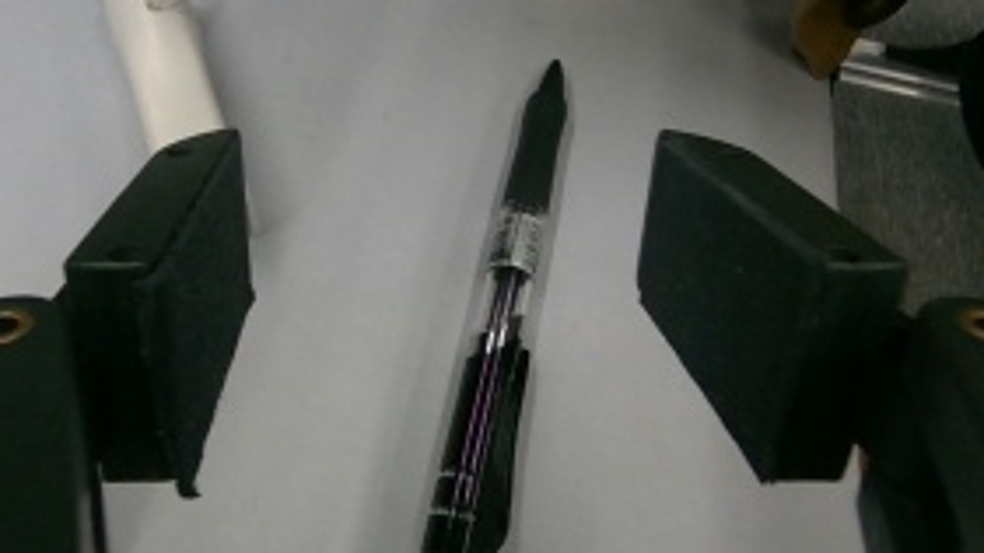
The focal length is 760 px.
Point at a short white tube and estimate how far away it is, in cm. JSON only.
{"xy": [159, 64], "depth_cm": 19.2}
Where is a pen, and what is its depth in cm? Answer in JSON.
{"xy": [499, 341], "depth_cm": 17.3}
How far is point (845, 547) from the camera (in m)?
0.15
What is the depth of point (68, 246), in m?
0.19
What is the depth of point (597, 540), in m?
0.15
